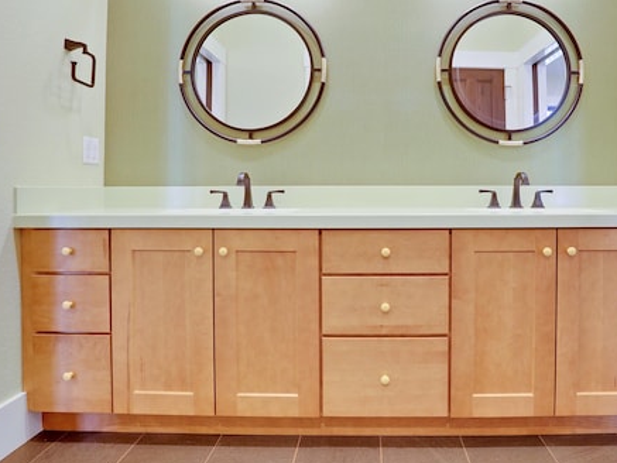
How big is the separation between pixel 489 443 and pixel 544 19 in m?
1.81

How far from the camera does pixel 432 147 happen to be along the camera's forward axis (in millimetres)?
1933

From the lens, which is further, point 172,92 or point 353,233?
point 172,92

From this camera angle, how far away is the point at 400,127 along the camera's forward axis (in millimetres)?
1948

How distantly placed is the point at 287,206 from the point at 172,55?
881mm

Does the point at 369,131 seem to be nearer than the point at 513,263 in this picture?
No

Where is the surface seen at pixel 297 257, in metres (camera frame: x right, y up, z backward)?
(-0.03, -0.09, -1.52)

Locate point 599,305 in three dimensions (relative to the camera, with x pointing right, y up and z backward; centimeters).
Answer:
(100, -26, -140)

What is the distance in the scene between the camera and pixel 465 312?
1449 mm

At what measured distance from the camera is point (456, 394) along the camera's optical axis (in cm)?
147

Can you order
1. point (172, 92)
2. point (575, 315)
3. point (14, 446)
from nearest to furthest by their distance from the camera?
1. point (575, 315)
2. point (14, 446)
3. point (172, 92)

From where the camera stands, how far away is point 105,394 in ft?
5.43

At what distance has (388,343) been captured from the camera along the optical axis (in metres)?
1.49

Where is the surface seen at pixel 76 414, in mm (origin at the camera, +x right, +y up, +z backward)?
(-832, -664, -1767)

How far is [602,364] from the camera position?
141 centimetres

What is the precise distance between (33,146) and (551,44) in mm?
2186

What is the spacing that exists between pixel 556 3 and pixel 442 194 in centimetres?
103

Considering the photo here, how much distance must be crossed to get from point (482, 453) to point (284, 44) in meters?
1.83

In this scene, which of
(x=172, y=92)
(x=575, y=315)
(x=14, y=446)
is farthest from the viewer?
(x=172, y=92)

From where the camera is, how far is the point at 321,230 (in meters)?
1.51

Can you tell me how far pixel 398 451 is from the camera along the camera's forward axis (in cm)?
151

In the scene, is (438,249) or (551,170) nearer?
(438,249)

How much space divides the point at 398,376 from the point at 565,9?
1.78 meters
